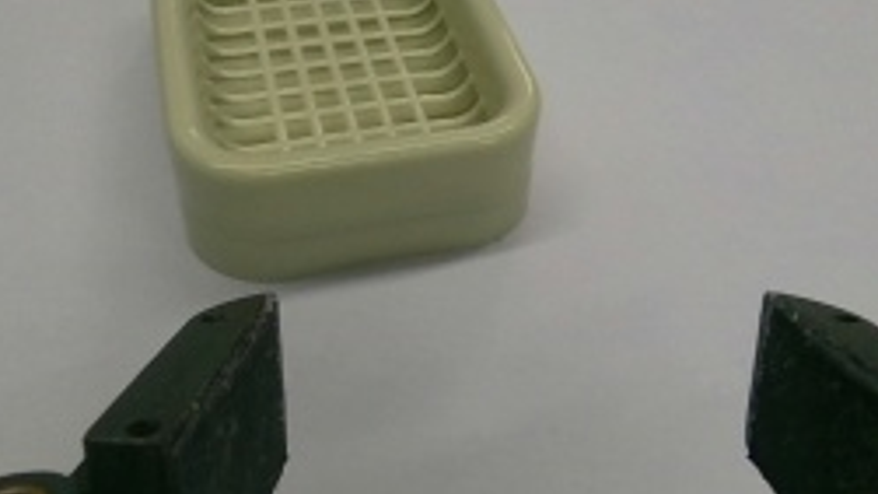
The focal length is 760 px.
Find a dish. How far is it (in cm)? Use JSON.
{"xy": [344, 75], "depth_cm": 20.4}
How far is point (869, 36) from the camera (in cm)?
25.4
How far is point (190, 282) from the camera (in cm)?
17.8
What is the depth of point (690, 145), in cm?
21.6
